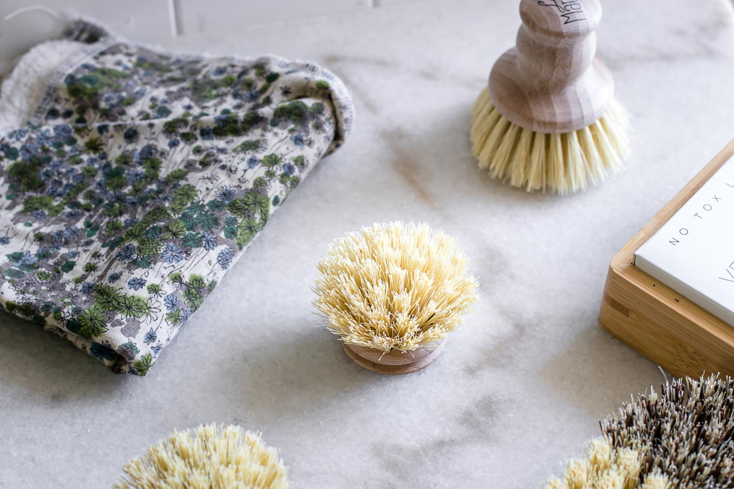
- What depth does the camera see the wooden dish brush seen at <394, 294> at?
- Roughly 438mm.
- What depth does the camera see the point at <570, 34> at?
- Roughly 470mm.
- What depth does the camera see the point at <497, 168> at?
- Roughly 527mm.
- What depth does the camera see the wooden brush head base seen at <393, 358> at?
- Roughly 455mm.
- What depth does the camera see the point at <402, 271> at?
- Roughly 442mm.
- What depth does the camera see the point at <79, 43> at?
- Roughly 570mm.
